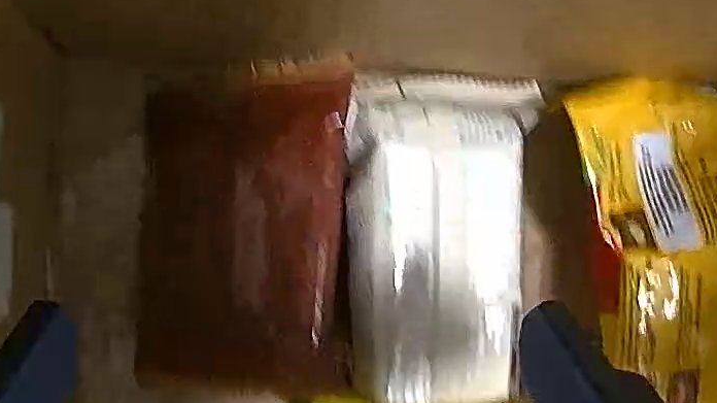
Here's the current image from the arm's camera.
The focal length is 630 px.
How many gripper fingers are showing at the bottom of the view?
two

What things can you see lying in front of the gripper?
dark red, white and yellow packets

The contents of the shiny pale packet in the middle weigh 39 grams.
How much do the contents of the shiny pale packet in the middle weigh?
39 grams

Measure the dark red packet at column 241, row 226 for me, longest side. Report lengths in millimeters. Reply in plain English.
Approximately 82 mm.

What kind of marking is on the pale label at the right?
dark barcode-like stripes

